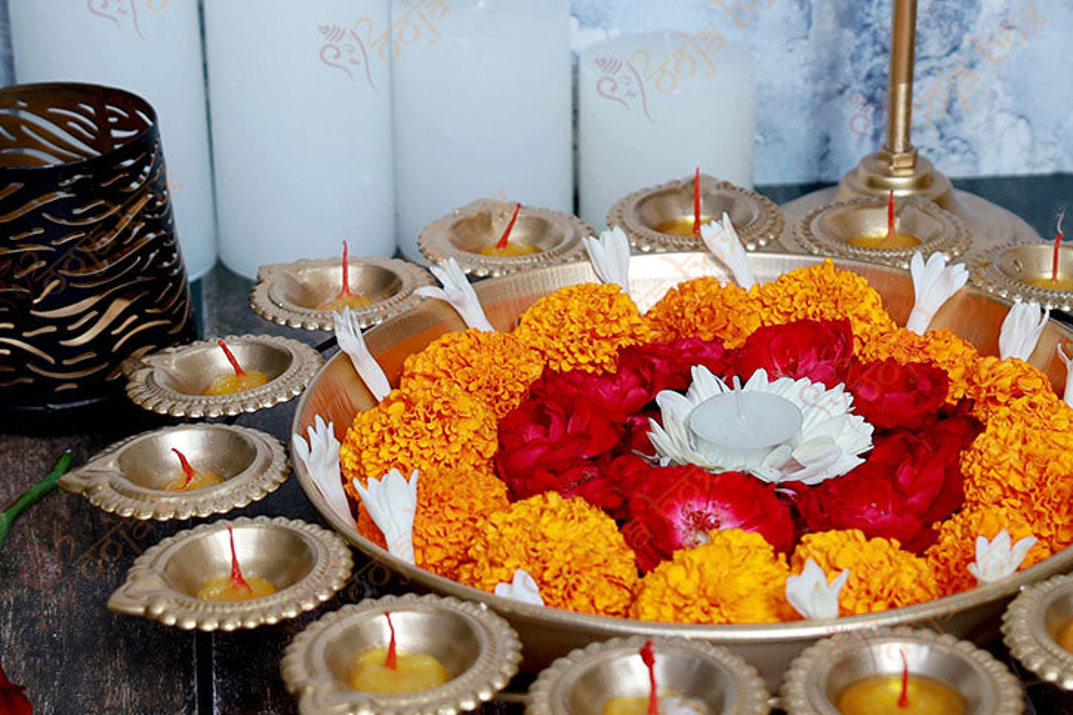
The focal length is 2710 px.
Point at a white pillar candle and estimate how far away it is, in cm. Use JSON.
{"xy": [298, 62], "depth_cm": 114.4}
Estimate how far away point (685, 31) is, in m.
1.275
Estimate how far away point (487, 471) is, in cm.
86.7
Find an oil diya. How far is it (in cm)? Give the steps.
Location: (647, 706)
Edge pixels: (526, 712), (768, 703)
Span in pixels = √((768 - 526)² + (712 - 703)²) = 242 px
Physical span ≈ 6.6 cm
Distance from the camera = focal length · physical span / span in pixels = 2710 · 6.6 / 242 = 73.9 cm
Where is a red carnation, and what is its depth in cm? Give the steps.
Location: (702, 511)
Edge pixels: (632, 515), (786, 507)
Span in pixels = √((786 - 632)² + (515 - 507)²) = 154 px
Physical span ≈ 4.7 cm
Distance from the camera = focal length · physical span / span in pixels = 2710 · 4.7 / 154 = 82.7 cm
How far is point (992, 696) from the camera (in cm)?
73.6
